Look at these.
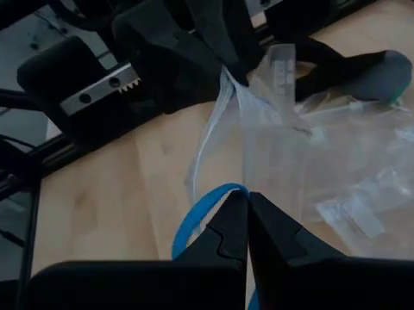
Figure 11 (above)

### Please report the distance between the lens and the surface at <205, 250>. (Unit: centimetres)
I'd estimate 6.2cm.

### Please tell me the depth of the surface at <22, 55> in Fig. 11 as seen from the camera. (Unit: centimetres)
Roughly 319.3cm.

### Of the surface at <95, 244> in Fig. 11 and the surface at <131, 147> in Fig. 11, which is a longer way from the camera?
My answer is the surface at <131, 147> in Fig. 11.

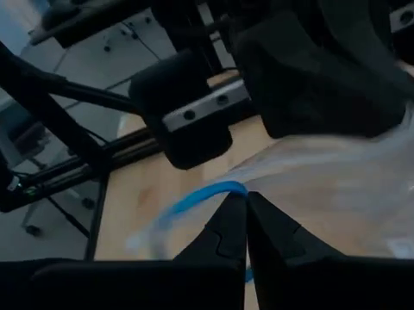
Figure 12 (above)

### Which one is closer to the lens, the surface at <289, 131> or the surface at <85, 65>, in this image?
the surface at <289, 131>

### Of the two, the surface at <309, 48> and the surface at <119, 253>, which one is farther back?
I think the surface at <119, 253>.

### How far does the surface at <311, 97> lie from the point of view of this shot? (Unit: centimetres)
About 12.3cm from the camera.

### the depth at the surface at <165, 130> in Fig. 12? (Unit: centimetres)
16.1cm, roughly.

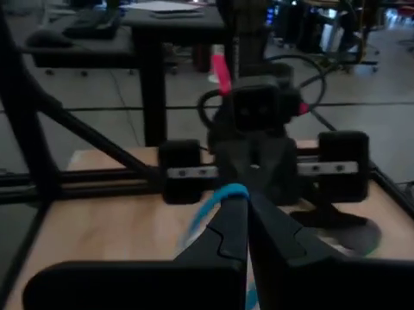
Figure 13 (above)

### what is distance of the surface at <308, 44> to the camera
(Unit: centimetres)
Close to 438.6cm.

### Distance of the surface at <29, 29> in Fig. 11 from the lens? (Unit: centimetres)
It's 358.9cm away.

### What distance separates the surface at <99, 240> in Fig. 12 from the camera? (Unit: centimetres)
Approximately 47.5cm.

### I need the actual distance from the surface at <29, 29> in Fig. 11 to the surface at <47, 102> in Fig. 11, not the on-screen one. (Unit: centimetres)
Looks like 432.9cm.

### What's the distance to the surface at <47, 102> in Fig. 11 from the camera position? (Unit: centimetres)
Roughly 16.3cm.

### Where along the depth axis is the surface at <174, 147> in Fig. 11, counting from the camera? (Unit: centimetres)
The depth is 45.4cm.

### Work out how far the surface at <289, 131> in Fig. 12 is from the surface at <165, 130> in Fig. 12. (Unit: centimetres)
Roughly 6.9cm.

